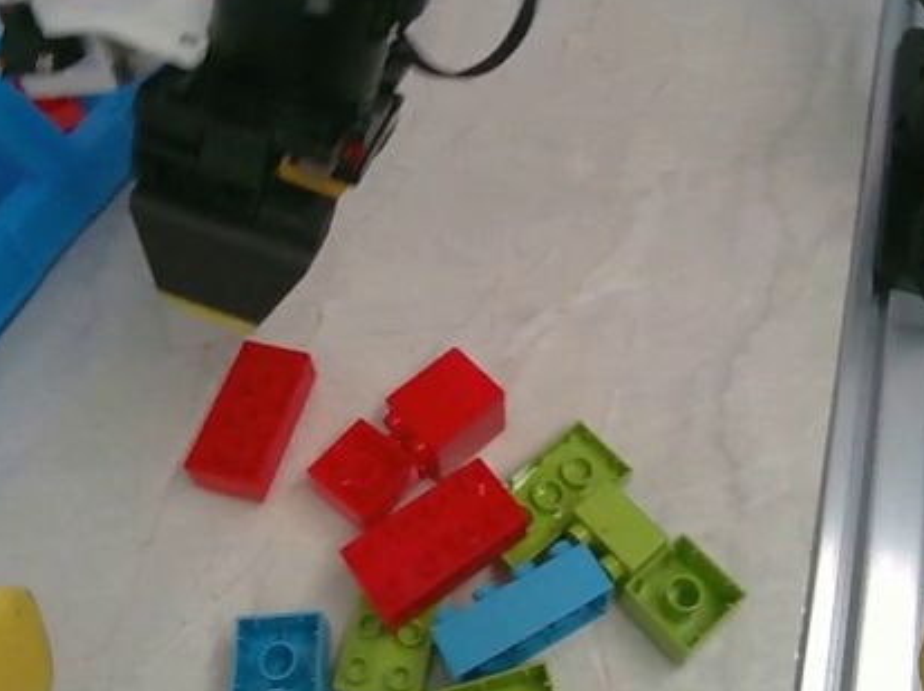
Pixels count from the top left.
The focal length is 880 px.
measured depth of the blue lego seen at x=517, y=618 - 30 centimetres
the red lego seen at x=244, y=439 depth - 36 centimetres
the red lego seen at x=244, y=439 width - 4 centimetres
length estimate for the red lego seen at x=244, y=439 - 6 centimetres
